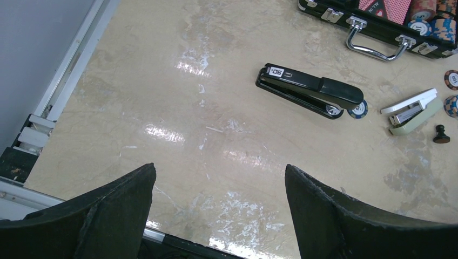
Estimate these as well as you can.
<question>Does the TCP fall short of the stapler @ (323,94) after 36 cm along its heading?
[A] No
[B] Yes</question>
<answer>[A]</answer>
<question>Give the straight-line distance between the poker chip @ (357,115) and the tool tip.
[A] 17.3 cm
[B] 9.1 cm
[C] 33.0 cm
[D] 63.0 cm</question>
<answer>[C]</answer>
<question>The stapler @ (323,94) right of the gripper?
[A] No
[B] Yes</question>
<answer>[B]</answer>
